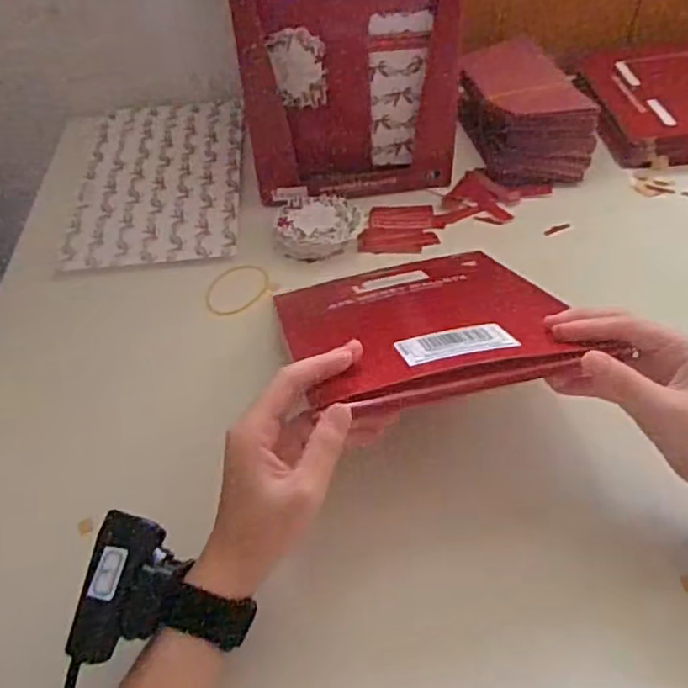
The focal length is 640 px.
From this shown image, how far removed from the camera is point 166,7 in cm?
77.9

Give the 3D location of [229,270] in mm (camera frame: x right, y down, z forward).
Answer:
(-107, -69, 603)

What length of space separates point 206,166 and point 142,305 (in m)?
0.216

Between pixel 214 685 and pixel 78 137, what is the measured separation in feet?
2.166

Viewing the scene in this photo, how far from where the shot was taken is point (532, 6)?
812mm

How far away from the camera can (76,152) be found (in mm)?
747

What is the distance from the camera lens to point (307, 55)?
59.4 centimetres

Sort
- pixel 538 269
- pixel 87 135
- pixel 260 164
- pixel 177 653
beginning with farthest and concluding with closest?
pixel 87 135
pixel 260 164
pixel 538 269
pixel 177 653

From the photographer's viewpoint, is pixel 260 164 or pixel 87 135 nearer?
pixel 260 164

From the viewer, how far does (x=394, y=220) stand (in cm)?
64.1

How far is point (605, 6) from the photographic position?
81.4 centimetres

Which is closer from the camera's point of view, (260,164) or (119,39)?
(260,164)

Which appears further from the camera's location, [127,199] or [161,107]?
[161,107]

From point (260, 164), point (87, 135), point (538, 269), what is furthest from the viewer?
point (87, 135)

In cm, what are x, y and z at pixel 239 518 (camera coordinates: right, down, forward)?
(-5.5, 9.2, 34.1)

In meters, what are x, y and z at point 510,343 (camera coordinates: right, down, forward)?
(0.102, 0.000, 0.392)

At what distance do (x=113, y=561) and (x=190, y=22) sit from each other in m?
0.688

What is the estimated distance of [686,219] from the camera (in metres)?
0.623

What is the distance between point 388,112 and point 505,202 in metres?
0.148

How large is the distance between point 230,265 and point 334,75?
0.673 ft

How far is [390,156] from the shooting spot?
662 millimetres

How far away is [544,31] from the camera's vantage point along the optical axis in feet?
2.724

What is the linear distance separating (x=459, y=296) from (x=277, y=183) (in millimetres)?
260
